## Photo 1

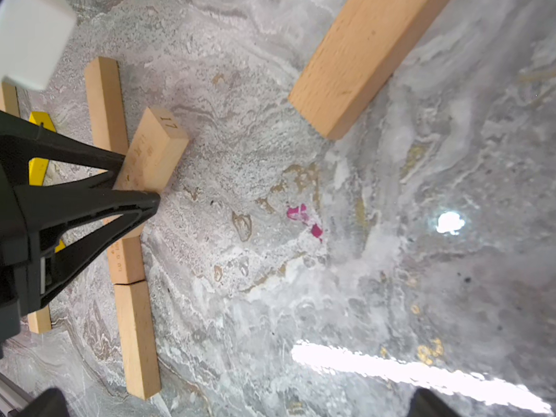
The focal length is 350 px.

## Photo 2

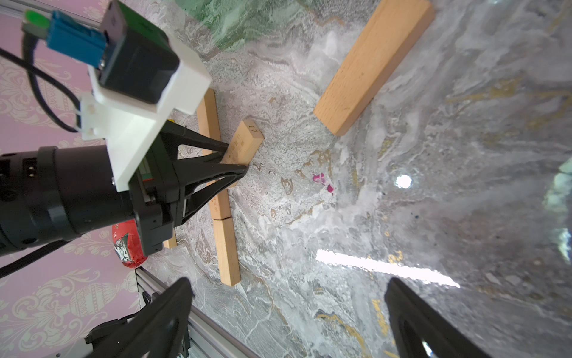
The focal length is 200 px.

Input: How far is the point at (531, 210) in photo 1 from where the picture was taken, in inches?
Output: 4.7 inches
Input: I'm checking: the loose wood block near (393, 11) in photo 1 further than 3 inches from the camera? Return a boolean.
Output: true
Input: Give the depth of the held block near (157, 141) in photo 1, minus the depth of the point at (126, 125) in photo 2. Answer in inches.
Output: 2.2 inches
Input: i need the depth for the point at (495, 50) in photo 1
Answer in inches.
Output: 4.7 inches
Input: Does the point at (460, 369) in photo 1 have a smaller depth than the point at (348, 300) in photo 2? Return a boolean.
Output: true
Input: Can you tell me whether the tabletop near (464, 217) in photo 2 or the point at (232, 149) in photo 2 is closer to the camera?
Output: the tabletop near (464, 217) in photo 2
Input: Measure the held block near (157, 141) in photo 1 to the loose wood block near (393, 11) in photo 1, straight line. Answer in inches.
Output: 4.6 inches
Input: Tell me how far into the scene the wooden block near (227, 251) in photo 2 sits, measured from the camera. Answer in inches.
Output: 9.5 inches
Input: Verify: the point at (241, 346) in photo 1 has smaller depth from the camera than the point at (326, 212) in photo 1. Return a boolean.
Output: false
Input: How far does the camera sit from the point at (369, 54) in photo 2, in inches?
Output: 4.5 inches
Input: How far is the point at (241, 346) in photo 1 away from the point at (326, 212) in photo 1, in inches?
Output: 3.5 inches
